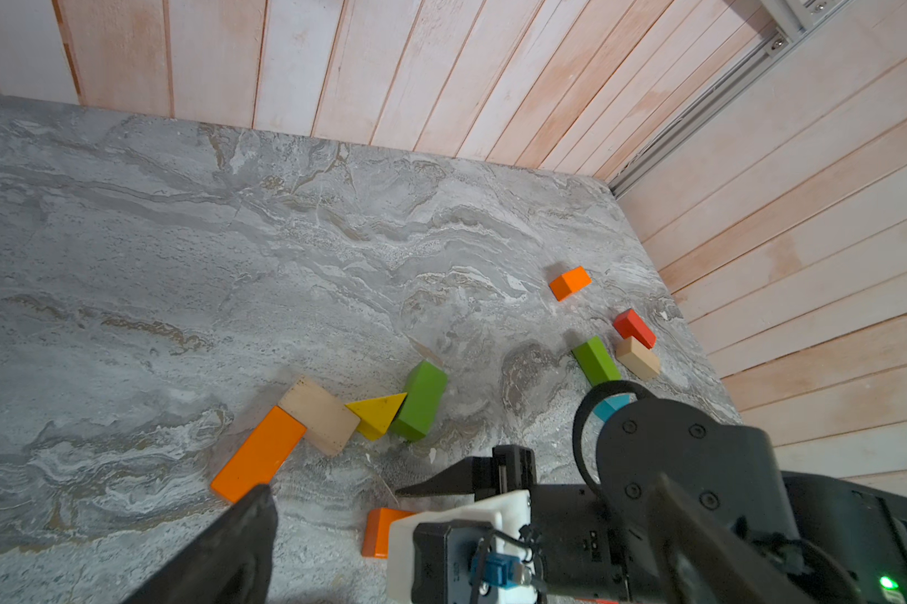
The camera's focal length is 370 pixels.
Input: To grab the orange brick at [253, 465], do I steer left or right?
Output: Left.
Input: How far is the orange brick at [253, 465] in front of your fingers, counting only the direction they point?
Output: ~11.0 cm.
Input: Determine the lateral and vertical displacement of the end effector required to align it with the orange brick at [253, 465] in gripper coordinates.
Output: Left by 13.9 cm / down by 12.9 cm.
